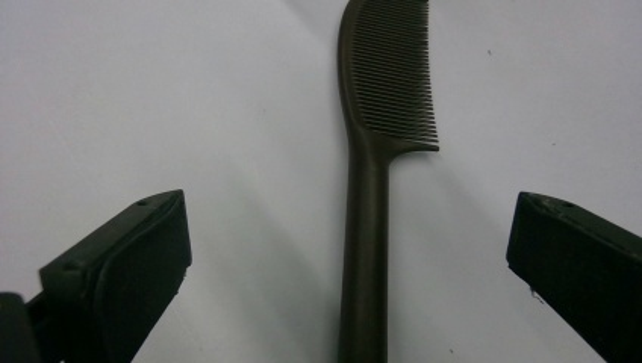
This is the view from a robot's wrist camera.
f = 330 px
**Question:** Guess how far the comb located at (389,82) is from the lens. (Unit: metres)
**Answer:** approximately 0.171 metres

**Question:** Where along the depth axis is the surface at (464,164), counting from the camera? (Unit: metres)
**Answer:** approximately 0.166 metres

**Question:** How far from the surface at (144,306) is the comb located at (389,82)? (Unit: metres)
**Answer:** approximately 0.148 metres

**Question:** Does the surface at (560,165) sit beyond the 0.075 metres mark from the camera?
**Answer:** yep

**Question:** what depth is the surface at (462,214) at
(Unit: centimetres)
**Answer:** approximately 15.8 centimetres

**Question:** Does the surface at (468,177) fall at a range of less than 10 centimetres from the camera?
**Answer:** nope

